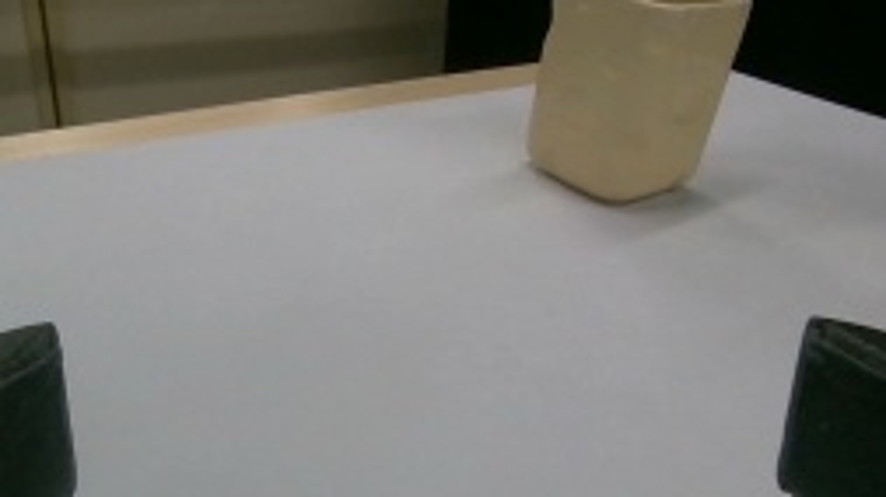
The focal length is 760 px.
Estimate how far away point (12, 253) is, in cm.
33.7
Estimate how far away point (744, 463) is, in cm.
25.8
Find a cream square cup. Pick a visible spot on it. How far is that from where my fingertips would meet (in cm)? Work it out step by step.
Where the fingertips would meet: at (420, 345), depth ≈ 11.2 cm
Cream square cup: at (642, 47), depth ≈ 37.2 cm
Forward = object depth − fingertip depth = 37.2 − 11.2 = 26.0 cm
Right of the fingertips ≈ 13.4 cm
Down from the fingertips ≈ -13.1 cm
Distance = √(forward² + right² + down²) = √(26.0² + 13.4² + (-13.1)²) = 32.0 cm
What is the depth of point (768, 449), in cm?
26.3
